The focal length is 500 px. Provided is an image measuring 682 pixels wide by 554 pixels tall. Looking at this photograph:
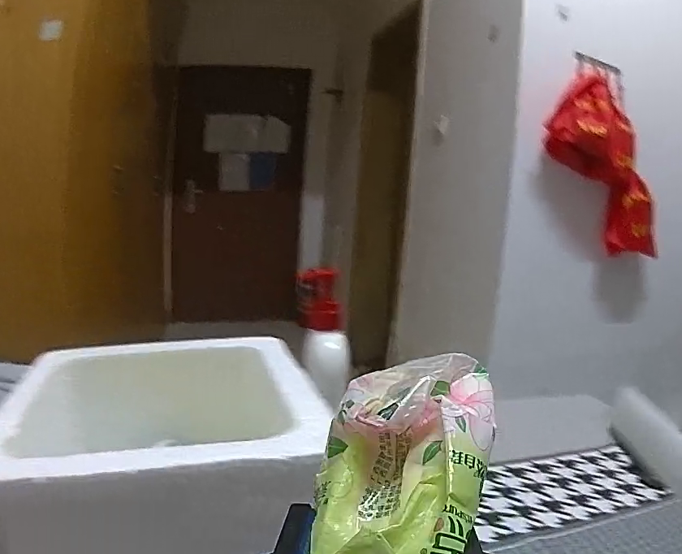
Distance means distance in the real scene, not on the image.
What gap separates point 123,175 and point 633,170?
1.988m

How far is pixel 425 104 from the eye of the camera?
6.826 ft

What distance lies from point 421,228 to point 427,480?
6.673 ft

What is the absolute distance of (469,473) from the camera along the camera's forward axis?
98 mm

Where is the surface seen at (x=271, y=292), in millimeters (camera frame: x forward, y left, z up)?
(4034, 560, -120)

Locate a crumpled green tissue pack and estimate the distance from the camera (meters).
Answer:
(401, 513), 0.092 meters

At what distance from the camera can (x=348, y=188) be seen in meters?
3.222

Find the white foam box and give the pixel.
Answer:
(145,440)

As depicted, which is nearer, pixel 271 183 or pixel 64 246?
pixel 64 246

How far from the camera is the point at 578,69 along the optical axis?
1417 mm

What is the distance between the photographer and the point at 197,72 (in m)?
3.617

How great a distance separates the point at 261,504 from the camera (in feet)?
0.609

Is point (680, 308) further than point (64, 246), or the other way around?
point (680, 308)

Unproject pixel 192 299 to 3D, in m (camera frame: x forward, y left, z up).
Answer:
(3.892, 1.184, -0.147)

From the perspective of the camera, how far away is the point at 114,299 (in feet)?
6.366

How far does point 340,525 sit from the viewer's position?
95 mm

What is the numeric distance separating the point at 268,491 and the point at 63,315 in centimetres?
135.4

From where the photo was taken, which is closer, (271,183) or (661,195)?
(661,195)

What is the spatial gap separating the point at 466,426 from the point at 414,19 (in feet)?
8.258
